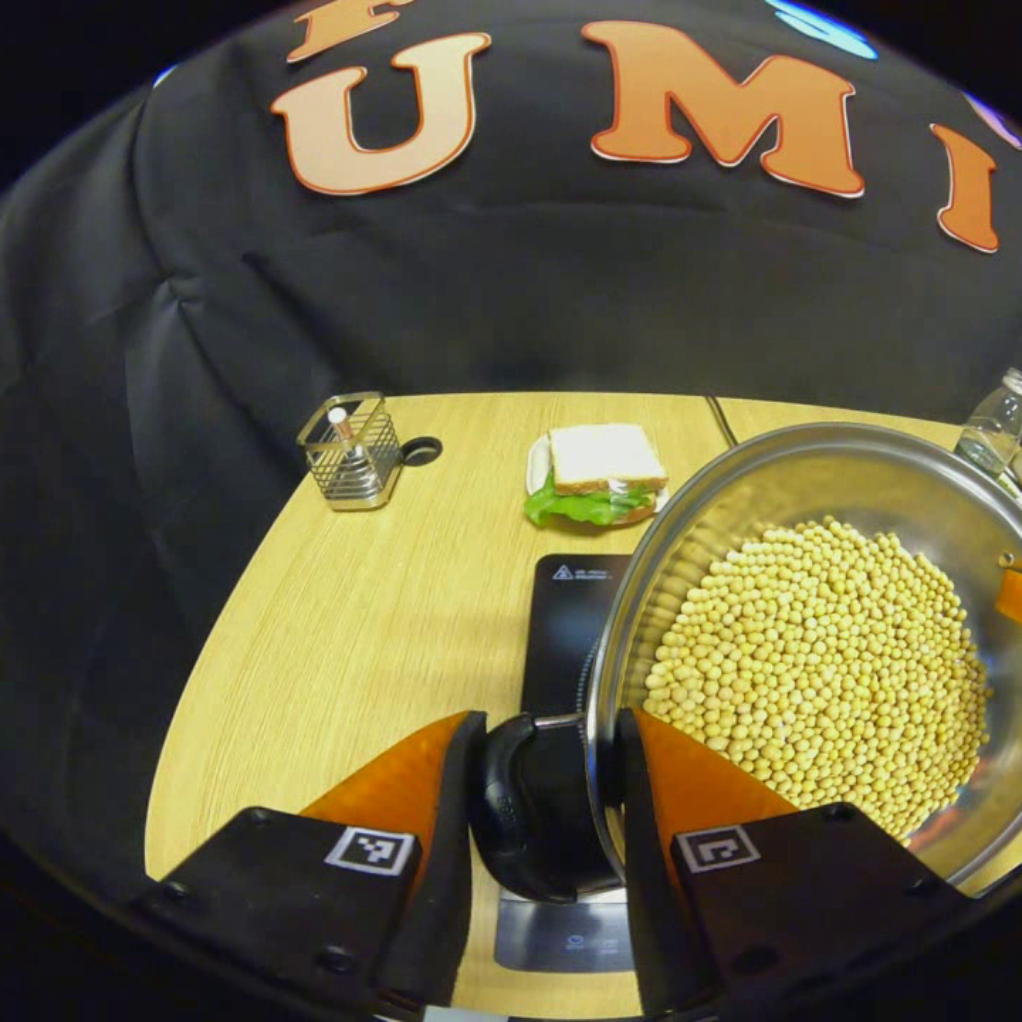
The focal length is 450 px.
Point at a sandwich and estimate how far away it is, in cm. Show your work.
Pixel: (603, 480)
Edge pixels: (547, 474), (665, 474)
Apparent size = 665 − 547 = 118 px
Actual size ≈ 11.8 cm
Distance from the camera = focal length × actual size / apparent size = 450 × 11.8 / 118 = 45.0 cm
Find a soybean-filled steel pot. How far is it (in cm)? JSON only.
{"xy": [862, 473], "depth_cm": 21.3}
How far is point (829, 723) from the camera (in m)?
0.161
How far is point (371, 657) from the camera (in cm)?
34.3
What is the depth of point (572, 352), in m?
0.627
